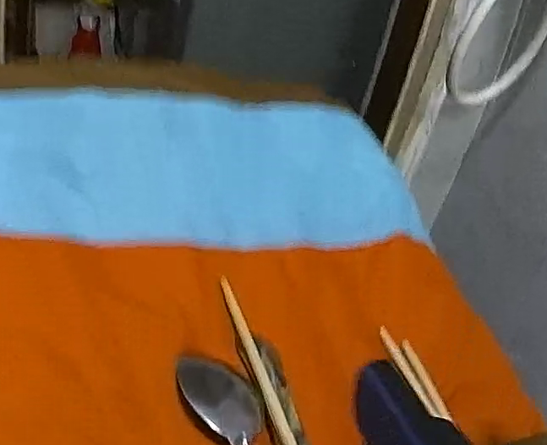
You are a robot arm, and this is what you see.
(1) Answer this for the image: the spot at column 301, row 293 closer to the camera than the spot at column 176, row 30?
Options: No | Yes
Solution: Yes
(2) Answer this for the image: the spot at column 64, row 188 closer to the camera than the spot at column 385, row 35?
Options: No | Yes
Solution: Yes
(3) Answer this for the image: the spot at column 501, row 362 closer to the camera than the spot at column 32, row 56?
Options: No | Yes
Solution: Yes
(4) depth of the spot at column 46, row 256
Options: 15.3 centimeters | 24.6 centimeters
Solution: 24.6 centimeters
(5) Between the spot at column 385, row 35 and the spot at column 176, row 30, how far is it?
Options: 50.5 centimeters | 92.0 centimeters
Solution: 50.5 centimeters
